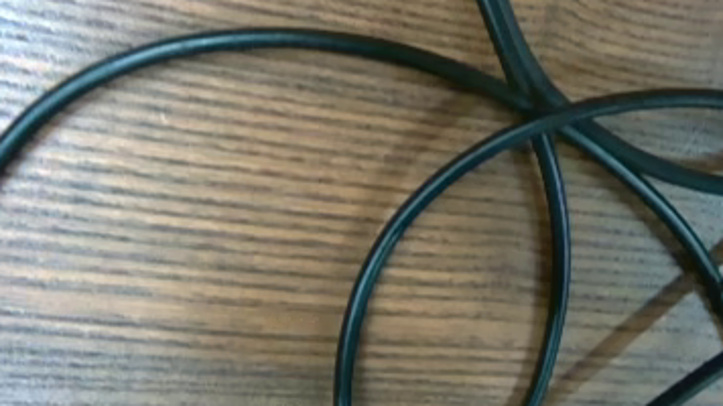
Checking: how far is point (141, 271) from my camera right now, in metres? I'd estimate 0.121 m.
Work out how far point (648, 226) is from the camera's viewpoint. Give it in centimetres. That's 12.9 cm.
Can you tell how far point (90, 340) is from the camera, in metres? Looks like 0.122 m.
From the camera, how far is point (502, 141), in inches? The camera is 4.6 in from point (502, 141).
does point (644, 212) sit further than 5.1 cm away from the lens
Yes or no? Yes
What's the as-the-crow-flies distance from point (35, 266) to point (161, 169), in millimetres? Best guess: 27 mm.
